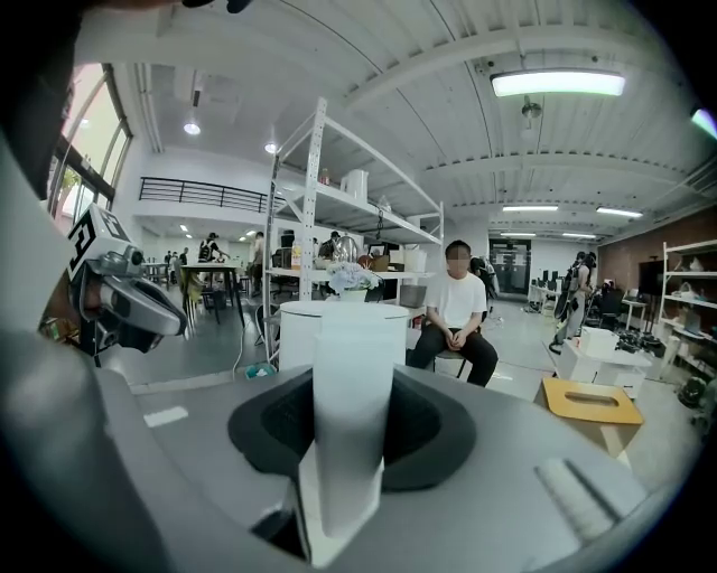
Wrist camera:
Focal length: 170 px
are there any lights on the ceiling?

yes, there are several lights up there.

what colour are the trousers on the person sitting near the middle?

they're black.

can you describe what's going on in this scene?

it's a wide fisheye view of a big, bright indoor workspace with shelves, tables and equipment. a few people are around, some standing in the background and one sitting nearer the middle. part of the gripper or robot fills the foreground.

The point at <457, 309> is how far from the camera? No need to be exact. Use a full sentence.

The point at <457, 309> sits 4 ft from the camera.

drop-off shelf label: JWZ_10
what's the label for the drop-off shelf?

it's JWZ_10

